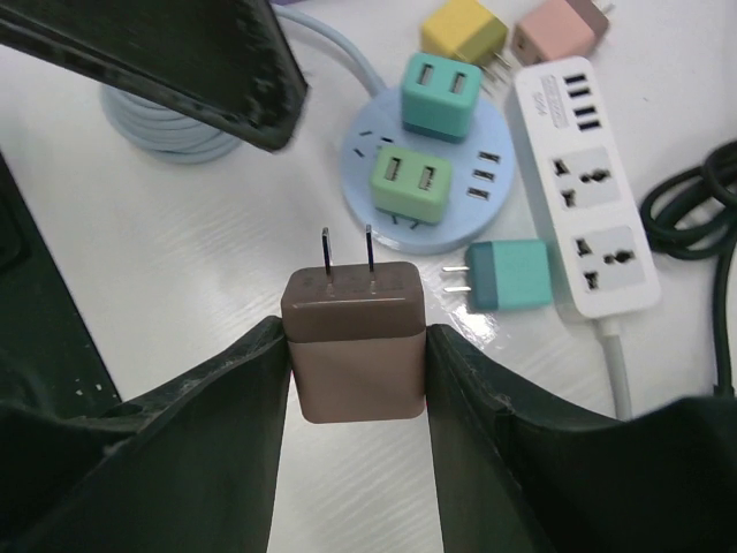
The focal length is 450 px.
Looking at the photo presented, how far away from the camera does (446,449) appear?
0.354 ft

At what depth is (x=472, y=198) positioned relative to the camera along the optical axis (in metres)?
0.268

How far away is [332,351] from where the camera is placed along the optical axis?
129mm

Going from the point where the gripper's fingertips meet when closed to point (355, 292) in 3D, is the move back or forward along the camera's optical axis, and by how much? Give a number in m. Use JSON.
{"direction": "back", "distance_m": 0.023}

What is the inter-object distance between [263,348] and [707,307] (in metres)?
0.282

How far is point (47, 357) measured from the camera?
0.315 m

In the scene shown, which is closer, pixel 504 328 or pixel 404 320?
pixel 404 320

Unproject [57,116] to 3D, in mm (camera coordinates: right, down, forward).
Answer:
(-239, -121, 347)

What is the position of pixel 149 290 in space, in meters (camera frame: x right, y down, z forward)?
(-0.152, 0.012, 0.315)

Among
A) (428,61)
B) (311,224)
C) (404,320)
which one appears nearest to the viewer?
(404,320)

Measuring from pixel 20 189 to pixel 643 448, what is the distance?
0.424 metres

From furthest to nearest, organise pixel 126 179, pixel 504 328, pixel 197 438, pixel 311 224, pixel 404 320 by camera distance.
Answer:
pixel 126 179, pixel 311 224, pixel 504 328, pixel 404 320, pixel 197 438

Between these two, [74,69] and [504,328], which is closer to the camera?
[74,69]

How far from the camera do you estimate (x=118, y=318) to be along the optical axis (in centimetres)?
31.4

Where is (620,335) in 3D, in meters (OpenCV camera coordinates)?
(0.155, 0.038, 0.274)

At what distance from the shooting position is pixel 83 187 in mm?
334

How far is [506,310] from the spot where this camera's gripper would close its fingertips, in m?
0.141

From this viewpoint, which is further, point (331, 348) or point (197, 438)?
point (331, 348)

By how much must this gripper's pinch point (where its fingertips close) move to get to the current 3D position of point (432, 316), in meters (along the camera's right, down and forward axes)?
(0.045, 0.009, 0.140)

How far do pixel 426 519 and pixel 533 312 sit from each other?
5.57 inches

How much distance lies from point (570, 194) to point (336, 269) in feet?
0.591

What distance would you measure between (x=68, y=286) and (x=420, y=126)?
27.1 cm

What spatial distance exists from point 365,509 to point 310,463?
0.144 ft

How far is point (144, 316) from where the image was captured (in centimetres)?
31.2

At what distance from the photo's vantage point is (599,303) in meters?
0.250

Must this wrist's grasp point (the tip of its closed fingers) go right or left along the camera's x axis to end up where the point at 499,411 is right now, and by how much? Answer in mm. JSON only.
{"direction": "right", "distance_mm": 24}

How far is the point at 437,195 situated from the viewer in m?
0.225
